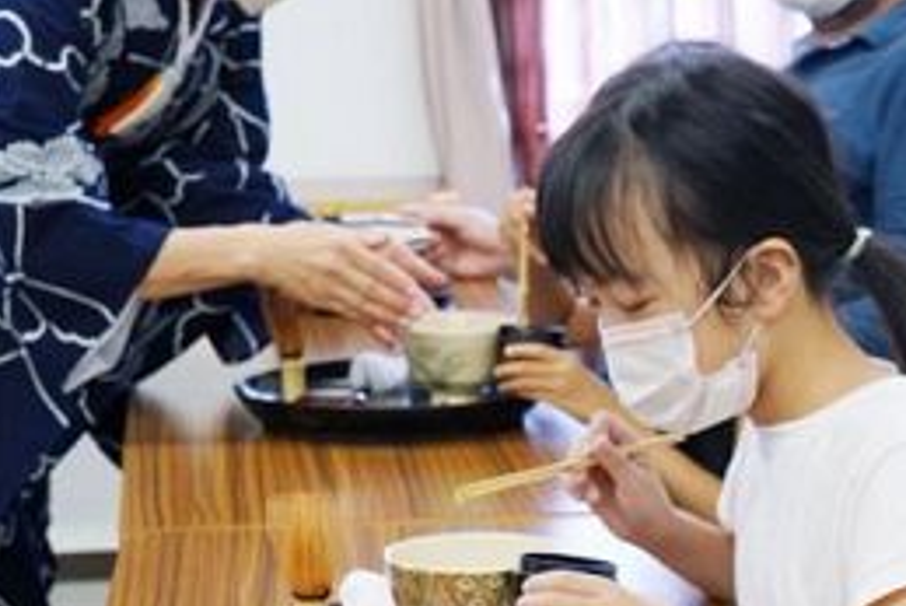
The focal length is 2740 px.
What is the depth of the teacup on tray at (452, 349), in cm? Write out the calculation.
Opposite edges: (402, 348), (499, 348)
Real span ≈ 10.3 cm
Span in pixels = 499 − 402 = 97 px
Depth = focal length × real span / span in pixels = 2740 × 10.3 / 97 = 290.9 cm
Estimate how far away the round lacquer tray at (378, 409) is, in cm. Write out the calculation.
Opposite edges: (234, 394), (527, 402)
Real span ≈ 30.9 cm
Span in pixels = √((527 − 234)² + (402 − 394)²) = 293 px
Depth = focal length × real span / span in pixels = 2740 × 30.9 / 293 = 289.0 cm
